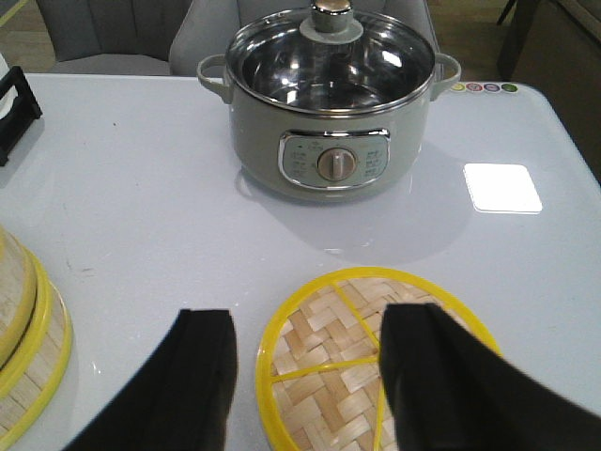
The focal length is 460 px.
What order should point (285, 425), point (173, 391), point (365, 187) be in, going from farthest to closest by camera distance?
point (365, 187), point (285, 425), point (173, 391)

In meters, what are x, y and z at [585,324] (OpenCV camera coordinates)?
(0.285, 0.109, 0.461)

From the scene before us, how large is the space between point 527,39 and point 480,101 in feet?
3.358

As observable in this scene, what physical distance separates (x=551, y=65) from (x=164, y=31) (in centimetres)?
115.5

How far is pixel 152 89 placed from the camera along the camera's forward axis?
744mm

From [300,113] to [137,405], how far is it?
40.9cm

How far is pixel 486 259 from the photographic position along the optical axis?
1.692 feet

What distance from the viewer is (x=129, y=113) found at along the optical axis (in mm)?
698

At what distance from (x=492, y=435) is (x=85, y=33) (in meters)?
1.565

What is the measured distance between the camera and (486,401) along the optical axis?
0.233ft

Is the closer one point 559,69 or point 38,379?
point 38,379

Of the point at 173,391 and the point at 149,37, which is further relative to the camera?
the point at 149,37

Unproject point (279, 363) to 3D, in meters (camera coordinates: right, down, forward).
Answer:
(-0.016, 0.131, 0.409)

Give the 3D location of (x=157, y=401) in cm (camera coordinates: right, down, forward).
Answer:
(-2.2, 3.0, 7.5)

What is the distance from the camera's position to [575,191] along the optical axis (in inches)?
23.36

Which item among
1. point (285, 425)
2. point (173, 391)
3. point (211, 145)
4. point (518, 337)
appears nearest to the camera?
point (173, 391)

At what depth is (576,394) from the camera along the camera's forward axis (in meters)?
0.412

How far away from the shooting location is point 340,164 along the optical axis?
487 millimetres

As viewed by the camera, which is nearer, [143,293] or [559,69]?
[143,293]

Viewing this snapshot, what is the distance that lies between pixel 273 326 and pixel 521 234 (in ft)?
1.028

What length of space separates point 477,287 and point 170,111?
496 millimetres

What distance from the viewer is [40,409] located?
389mm

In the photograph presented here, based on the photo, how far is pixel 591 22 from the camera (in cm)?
122.4
